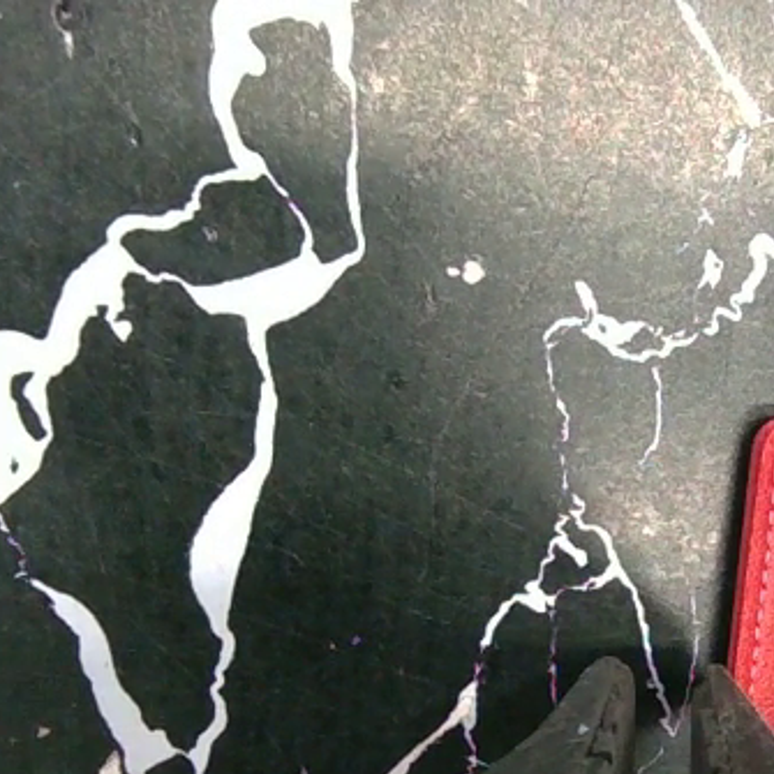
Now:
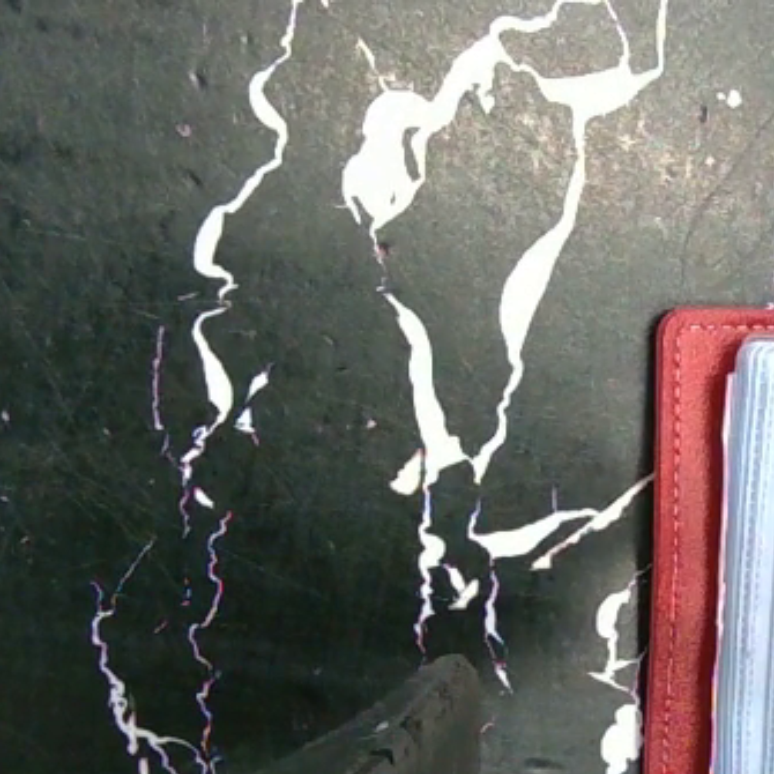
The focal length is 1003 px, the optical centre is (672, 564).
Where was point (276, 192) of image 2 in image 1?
out of view
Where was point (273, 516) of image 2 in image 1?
out of view
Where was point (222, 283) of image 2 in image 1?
out of view
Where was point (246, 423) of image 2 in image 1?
out of view
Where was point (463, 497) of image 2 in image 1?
out of view
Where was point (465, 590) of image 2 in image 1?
out of view
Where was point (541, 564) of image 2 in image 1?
out of view
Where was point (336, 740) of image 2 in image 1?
on the gripper
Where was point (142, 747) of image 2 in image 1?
out of view
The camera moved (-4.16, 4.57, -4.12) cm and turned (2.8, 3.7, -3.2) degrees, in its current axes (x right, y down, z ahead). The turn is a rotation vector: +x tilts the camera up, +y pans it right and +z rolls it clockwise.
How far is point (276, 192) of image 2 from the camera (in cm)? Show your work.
Match in image 1: out of view, so can't triangulate
Depth ≈ 14.8 cm
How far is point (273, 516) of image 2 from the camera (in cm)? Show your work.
Match in image 1: out of view, so can't triangulate
Depth ≈ 16.1 cm
